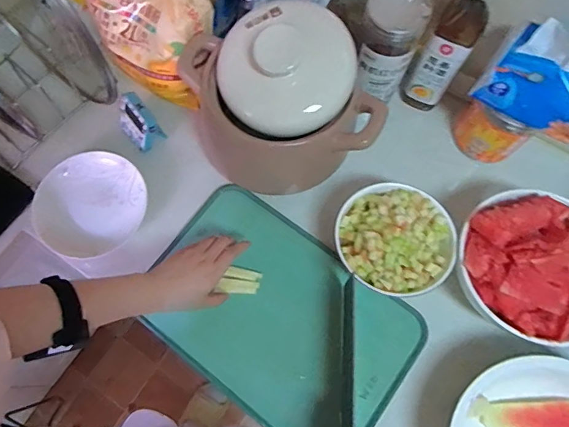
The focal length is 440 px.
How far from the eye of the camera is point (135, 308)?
19.54 inches

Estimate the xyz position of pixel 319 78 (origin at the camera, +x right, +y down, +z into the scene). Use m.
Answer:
(0.044, -0.175, 0.572)

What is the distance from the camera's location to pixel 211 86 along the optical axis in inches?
23.20

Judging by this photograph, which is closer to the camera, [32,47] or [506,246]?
[506,246]

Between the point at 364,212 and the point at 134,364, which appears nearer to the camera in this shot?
the point at 364,212

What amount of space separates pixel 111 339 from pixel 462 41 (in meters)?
1.143

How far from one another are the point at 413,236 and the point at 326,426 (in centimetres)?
26.8

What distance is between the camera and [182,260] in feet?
1.788

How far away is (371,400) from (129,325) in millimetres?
881

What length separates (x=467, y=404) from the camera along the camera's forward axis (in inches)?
20.53

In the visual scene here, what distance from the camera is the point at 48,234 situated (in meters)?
0.637

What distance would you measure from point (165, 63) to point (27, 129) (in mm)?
224

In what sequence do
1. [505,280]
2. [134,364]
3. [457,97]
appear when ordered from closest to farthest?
[505,280], [457,97], [134,364]

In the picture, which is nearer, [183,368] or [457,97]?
[457,97]

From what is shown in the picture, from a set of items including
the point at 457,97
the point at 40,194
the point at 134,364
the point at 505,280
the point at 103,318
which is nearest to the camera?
the point at 103,318

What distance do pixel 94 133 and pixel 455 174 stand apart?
60.9 cm

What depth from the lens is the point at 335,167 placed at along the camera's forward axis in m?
0.670

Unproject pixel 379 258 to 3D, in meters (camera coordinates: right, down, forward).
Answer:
(0.120, 0.057, 0.574)

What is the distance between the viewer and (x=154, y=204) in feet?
2.240

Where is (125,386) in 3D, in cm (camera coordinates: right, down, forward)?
(-46.7, 50.5, 124.0)

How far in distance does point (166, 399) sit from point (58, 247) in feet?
2.633

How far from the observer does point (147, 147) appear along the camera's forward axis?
0.670 m

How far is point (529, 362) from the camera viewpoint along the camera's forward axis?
541 mm
